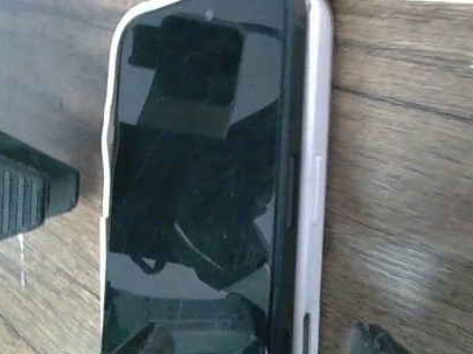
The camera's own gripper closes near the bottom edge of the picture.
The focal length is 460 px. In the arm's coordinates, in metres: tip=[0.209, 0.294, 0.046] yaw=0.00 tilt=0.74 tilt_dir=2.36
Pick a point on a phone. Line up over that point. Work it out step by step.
Phone: pixel (216, 111)
Spot straight below the gripper: (294, 336)
Offset right in the picture ~ -0.023 m
Offset up in the picture ~ 0.056 m
Picture right, in the arm's axes = (cos(yaw), sin(yaw)) = (cos(0.00), sin(0.00)) = (1.000, 0.000)
Picture up, in the arm's axes = (-sin(yaw), cos(yaw)) = (0.000, 1.000)
Move = offset right * picture right + offset up * picture up = -0.023 * (1.000, 0.000) + 0.056 * (0.000, 1.000) = (-0.023, 0.056) m
Target = tip + move = (0.209, 0.294) + (-0.023, 0.056) = (0.186, 0.350) m
Length of the move = sqrt((-0.023)**2 + 0.056**2) = 0.061 m
Lined up already (within 0.02 m)? 0.061 >= 0.02, so no
